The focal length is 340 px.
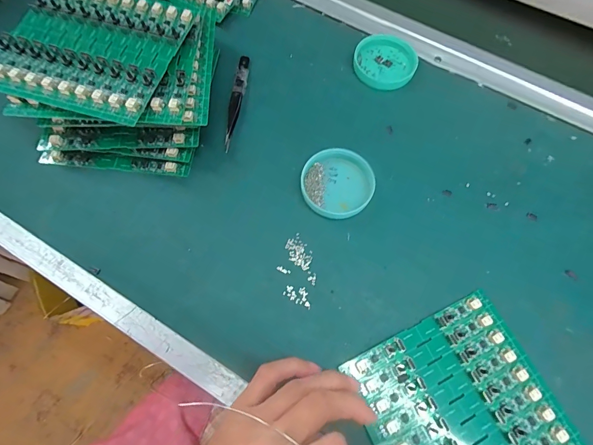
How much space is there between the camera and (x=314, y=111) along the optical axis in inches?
13.45

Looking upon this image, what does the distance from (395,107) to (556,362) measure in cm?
26.2

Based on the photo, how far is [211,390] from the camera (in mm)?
248

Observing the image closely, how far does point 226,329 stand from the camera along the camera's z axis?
0.27 m

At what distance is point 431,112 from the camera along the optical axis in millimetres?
347

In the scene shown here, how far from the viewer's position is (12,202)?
0.31 meters

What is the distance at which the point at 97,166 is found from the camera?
1.036ft

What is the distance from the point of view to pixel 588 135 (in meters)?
0.34

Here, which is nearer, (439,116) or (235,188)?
(235,188)

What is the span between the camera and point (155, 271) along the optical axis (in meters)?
0.28

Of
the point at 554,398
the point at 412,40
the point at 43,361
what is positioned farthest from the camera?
the point at 43,361

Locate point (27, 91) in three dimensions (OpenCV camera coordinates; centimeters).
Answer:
(-21.4, -10.5, 27.1)

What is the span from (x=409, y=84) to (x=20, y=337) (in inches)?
46.20

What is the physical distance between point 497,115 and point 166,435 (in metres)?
0.48

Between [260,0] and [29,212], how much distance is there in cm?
33.6

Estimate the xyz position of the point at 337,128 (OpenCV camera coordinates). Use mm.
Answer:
(42, -95, 336)

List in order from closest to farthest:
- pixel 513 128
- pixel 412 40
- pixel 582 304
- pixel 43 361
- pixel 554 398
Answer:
pixel 554 398 < pixel 582 304 < pixel 513 128 < pixel 412 40 < pixel 43 361

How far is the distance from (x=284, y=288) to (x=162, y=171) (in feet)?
0.51

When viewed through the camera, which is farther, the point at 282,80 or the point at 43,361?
the point at 43,361

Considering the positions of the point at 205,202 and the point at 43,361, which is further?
the point at 43,361

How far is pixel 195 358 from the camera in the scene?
26.0 cm

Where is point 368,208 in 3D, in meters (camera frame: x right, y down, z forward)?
(0.066, -0.013, 0.307)

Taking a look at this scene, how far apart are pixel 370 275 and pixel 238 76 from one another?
0.24 metres
